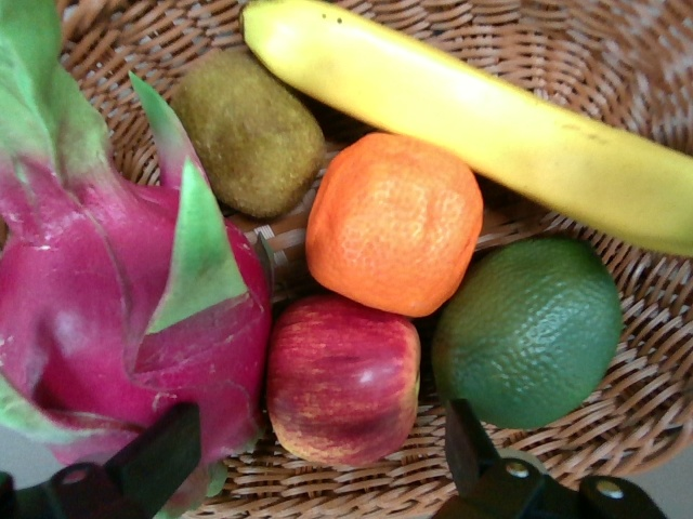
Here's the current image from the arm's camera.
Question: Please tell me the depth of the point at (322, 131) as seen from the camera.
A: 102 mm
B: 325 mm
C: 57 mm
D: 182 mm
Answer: D: 182 mm

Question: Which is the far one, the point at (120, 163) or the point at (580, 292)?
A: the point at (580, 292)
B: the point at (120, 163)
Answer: B: the point at (120, 163)

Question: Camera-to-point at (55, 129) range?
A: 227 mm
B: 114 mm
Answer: B: 114 mm

